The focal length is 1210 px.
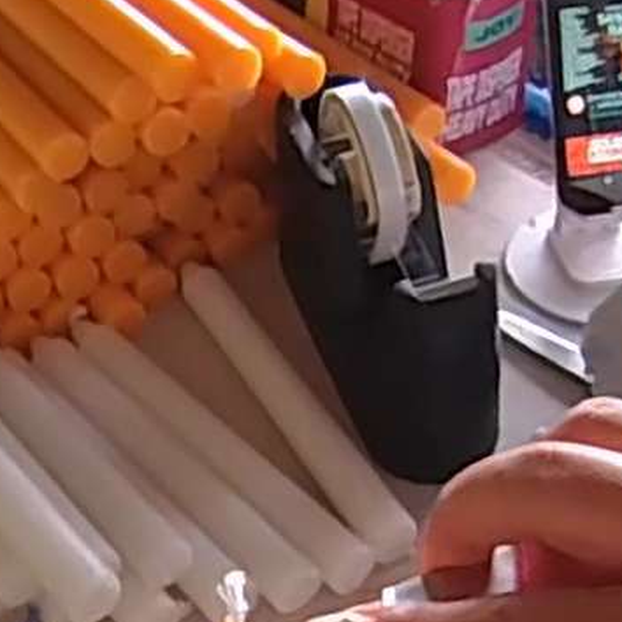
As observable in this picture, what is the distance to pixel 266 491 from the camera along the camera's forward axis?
20.25 inches

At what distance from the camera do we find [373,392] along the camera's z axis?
53.9 cm

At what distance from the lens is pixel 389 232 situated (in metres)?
0.521

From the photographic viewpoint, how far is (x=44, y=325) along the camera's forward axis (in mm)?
605

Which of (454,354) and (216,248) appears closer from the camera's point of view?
(454,354)

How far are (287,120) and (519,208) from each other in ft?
0.537

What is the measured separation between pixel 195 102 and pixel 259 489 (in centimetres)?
18.1

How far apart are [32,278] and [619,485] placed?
16.50 inches

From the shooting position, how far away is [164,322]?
2.044 ft

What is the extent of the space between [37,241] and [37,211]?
0.016m

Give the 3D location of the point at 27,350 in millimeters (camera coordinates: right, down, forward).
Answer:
(-141, 19, 596)

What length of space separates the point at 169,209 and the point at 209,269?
0.127ft

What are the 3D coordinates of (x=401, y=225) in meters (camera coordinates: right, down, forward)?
(0.038, -0.037, 0.519)

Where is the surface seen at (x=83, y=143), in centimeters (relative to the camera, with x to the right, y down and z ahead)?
(-10.4, -7.7, 54.5)

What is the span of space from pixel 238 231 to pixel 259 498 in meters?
0.187

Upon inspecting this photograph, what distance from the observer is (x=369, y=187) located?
520mm

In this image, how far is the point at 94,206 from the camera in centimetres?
59.4

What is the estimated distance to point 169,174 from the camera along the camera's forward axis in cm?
61.5

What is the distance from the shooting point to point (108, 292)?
0.612m
